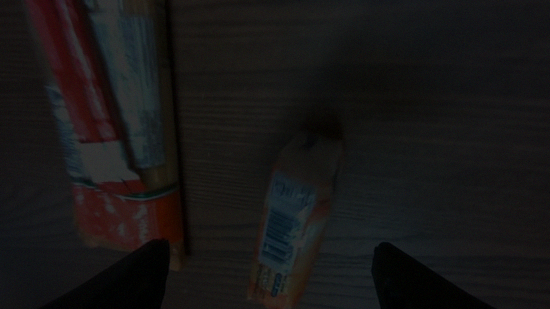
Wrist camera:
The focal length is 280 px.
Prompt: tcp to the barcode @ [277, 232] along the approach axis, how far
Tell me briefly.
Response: About 20 millimeters.

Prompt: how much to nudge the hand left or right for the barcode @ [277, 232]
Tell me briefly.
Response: Just about 2 millimeters to the right.

